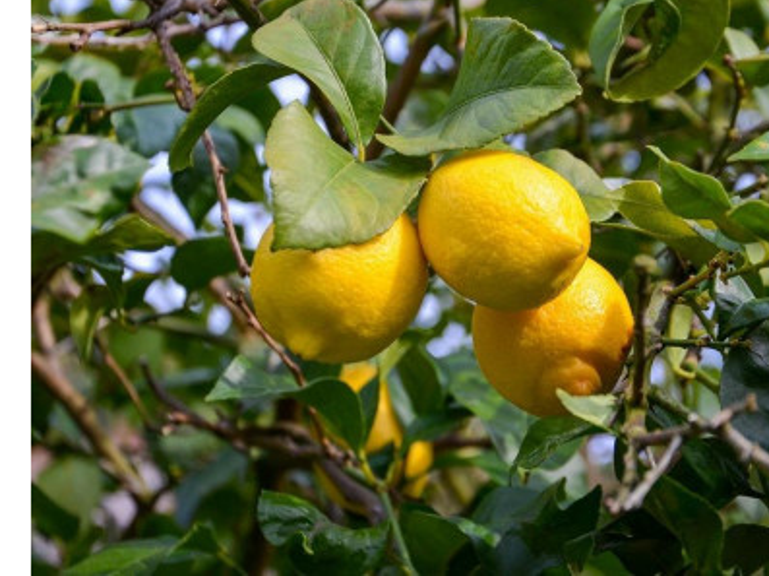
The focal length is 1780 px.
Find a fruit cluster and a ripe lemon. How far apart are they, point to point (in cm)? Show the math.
Fruit cluster: pixel (477, 258), depth ≈ 67.7 cm
Ripe lemon: pixel (339, 293), depth ≈ 68.3 cm
Difference across the image ≈ 5.4 cm
Depth difference = 68.3 − 67.7 = 0.6 cm
Total distance = √(difference across the image² + depth difference²) = √(5.4² + 0.6²) = 5.4 cm
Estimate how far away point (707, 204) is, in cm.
68.3
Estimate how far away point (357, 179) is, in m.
0.674
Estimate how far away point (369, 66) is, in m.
0.727
